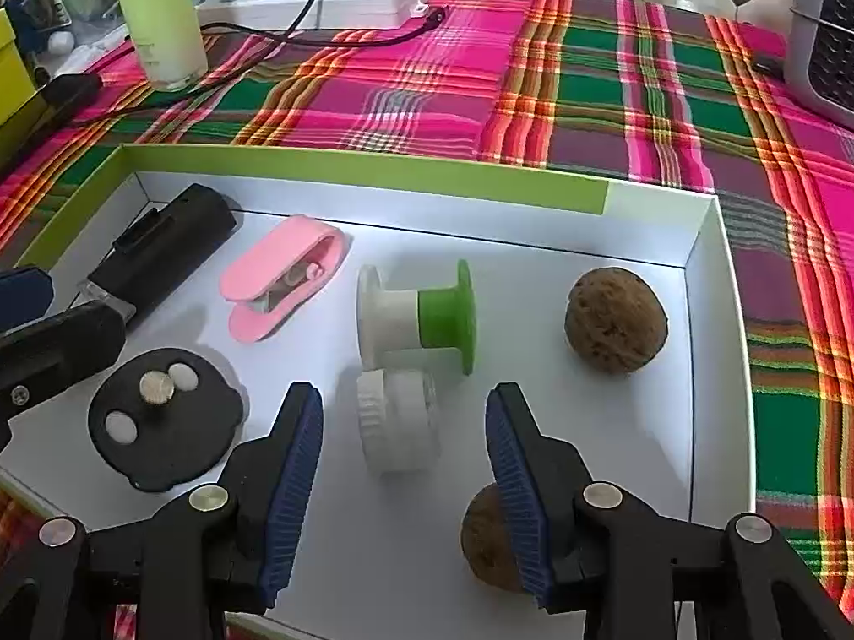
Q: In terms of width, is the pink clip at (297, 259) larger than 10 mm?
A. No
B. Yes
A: B
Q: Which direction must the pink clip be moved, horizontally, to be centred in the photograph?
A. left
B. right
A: B
